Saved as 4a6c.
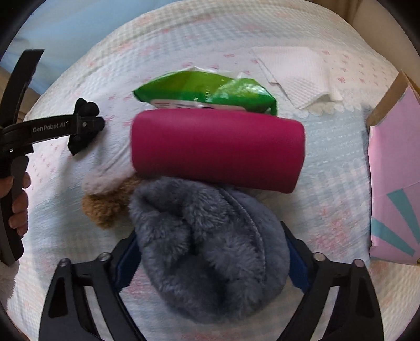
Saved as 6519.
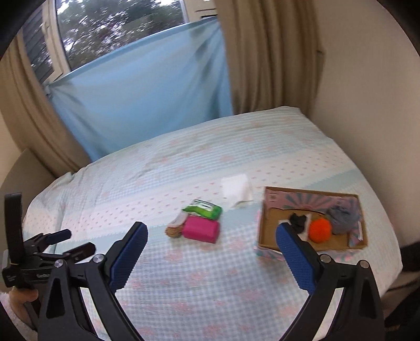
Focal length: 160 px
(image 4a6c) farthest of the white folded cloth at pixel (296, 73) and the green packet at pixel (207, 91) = the white folded cloth
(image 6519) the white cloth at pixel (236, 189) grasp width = 105 mm
